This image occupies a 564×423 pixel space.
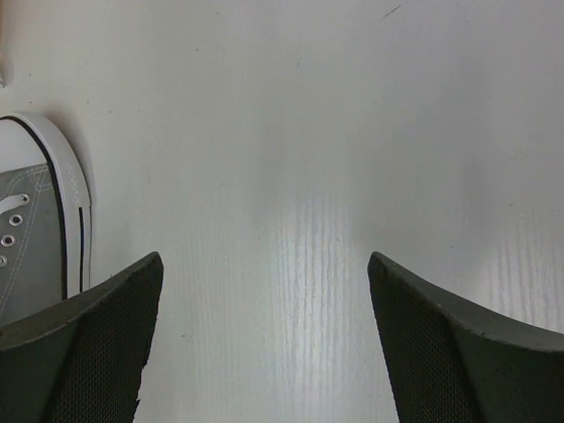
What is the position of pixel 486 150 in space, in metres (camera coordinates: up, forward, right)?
(0.032, 0.208, 0.107)

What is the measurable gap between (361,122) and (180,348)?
204mm

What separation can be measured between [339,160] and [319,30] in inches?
3.29

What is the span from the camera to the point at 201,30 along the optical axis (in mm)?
284

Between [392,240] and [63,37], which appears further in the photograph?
[63,37]

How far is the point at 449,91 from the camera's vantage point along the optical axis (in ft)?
0.709

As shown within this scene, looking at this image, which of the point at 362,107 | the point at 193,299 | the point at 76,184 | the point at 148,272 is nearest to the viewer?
the point at 148,272

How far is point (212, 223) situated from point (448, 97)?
16.8 cm

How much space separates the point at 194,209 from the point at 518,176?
0.202 metres

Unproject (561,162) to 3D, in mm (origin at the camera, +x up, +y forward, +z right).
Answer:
(24, 195, 136)

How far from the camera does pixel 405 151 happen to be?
0.225m

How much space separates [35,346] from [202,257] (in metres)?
0.214

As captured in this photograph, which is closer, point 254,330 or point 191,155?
point 254,330

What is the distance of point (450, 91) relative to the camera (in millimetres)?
216

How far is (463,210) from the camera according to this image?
213 millimetres

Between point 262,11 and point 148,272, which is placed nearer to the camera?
point 148,272

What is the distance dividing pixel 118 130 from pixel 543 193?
29.4cm

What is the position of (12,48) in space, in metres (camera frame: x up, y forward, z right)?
(0.162, 0.377, -0.268)

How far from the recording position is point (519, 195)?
20.2 cm

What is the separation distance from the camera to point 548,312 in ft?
0.646

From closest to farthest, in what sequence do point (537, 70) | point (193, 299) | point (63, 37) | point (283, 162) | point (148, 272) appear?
point (148, 272), point (537, 70), point (283, 162), point (193, 299), point (63, 37)

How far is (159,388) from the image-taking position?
11.69 inches

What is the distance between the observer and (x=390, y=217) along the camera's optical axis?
0.228 metres
